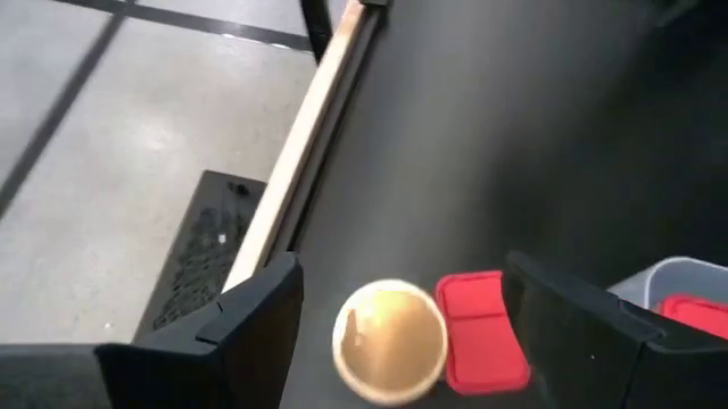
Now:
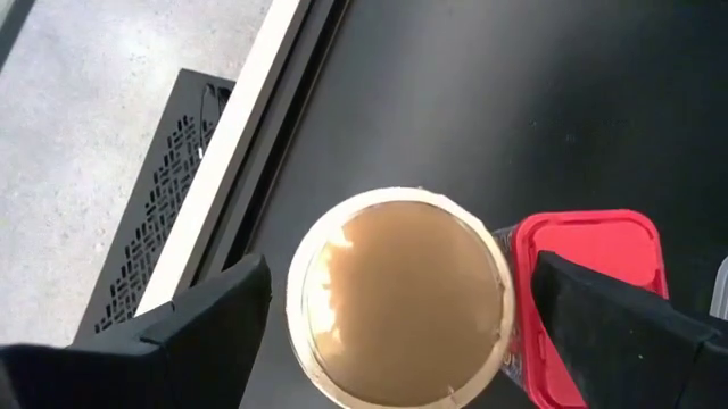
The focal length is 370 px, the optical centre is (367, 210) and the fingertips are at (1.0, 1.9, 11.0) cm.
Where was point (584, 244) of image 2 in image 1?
[472, 295]
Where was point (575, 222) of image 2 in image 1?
[466, 282]
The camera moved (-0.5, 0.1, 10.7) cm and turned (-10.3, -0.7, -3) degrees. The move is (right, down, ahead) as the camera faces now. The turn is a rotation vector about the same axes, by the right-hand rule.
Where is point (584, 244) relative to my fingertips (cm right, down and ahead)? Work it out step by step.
Same point in image 1: (472, 295)
Lens distortion: small
Without the rotation = (472, 295) rotated by (10.3, 0.7, 3) degrees = (471, 233)
Disparity in x = 471 - 584 = -113 px
Pixels from centre = 471 - 367 = 104 px
Depth = (focal length · move right - pixels from centre · move ahead) / disparity = (370 · (-0.5) - 104 · 10.7) / (-113) = (-185 - 1112.8) / (-113) = -1297.8 / (-113) = 11.5 cm
Right of the camera = (x - centre x) · depth / focal length = (584 - 367) · 11.5 / 370 = 6.7 cm
Down from the camera = (y - centre y) · depth / focal length = (244 - 210) · 11.5 / 370 = 1.1 cm
From the fingertips = (right, down, depth) - fingertips = (6.7, 1.1, 11.5) - (1.0, 1.9, 11.0) = (5.7, -0.8, 0.5) cm
Between the fingers? no
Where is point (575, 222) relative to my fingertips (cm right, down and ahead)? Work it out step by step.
Same point in image 1: (466, 282)
Lens distortion: small
Without the rotation = (466, 282) rotated by (10.3, 0.7, 3) degrees = (467, 220)
Disparity in x = 467 - 575 = -108 px
Pixels from centre = 467 - 367 = 100 px
Depth = (focal length · move right - pixels from centre · move ahead) / disparity = (370 · (-0.5) - 100 · 10.7) / (-108) = (-185 - 1070) / (-108) = -1255 / (-108) = 11.6 cm
Right of the camera = (x - centre x) · depth / focal length = (575 - 367) · 11.6 / 370 = 6.5 cm
Down from the camera = (y - centre y) · depth / focal length = (222 - 210) · 11.6 / 370 = 0.4 cm
From the fingertips = (right, down, depth) - fingertips = (6.5, 0.4, 11.6) - (1.0, 1.9, 11.0) = (5.5, -1.5, 0.6) cm
Between the fingers? no
